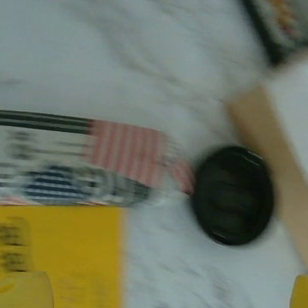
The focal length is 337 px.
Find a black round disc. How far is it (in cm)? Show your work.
Location: (231, 194)
Edge pixels: (232, 145), (232, 245)
Size in the image = 245 - 145 = 100 px
Physical size ≈ 8.8 cm
Depth = focal length * physical size / size in the image = 337 * 8.8 / 100 = 29.7 cm
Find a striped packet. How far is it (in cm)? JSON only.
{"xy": [63, 158], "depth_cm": 20.6}
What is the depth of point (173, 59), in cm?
31.1
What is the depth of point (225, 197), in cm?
29.5
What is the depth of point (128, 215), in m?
0.263
